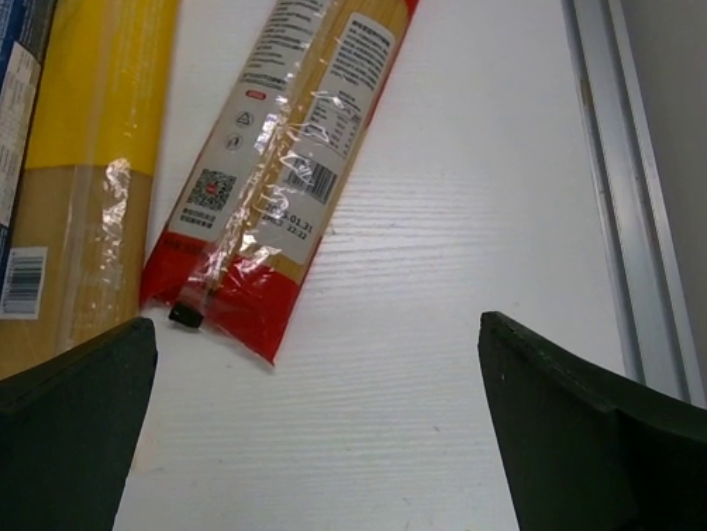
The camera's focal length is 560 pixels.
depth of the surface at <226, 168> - 31.0 cm.
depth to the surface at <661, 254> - 38.0 cm.
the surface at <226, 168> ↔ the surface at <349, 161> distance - 7.4 cm.
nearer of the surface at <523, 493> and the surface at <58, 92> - The surface at <523, 493>.
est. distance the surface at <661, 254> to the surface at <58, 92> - 39.3 cm.
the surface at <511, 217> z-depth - 36.1 cm.
